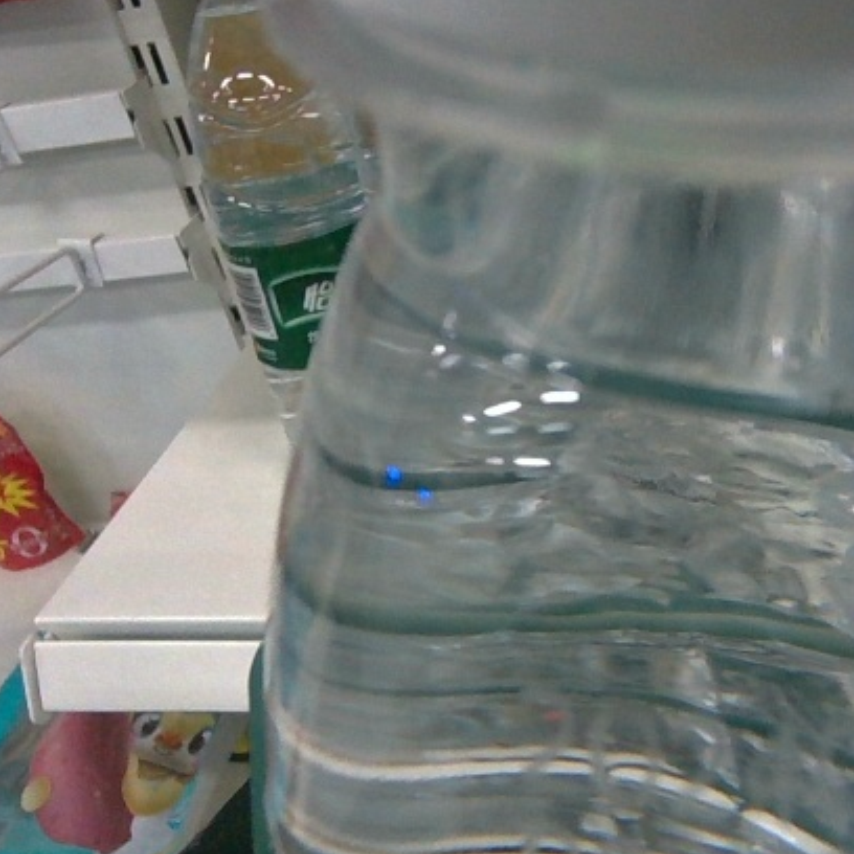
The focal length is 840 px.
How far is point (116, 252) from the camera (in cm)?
59.8
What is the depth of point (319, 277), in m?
0.319
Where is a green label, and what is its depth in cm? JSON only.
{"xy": [281, 281], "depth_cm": 31.8}
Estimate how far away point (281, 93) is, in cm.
29.3
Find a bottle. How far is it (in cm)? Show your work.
Pixel: (281, 153)
Edge pixels: (203, 181), (366, 154)
Size in pixels = √((366 − 203)² + (181 − 154)²) = 165 px
Physical size ≈ 6.2 cm
Depth = focal length × physical size / size in pixels = 840 × 6.2 / 165 = 31.6 cm
